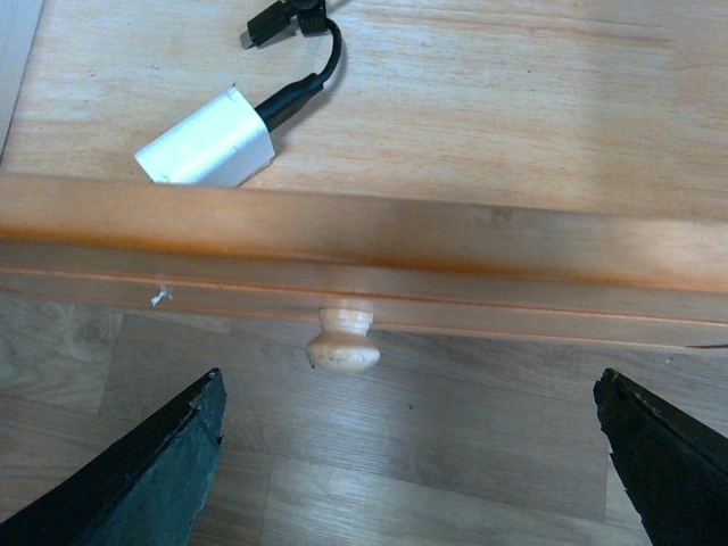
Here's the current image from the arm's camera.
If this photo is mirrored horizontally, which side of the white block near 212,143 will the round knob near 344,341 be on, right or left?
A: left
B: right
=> A
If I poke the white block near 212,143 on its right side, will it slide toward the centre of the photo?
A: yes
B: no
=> B
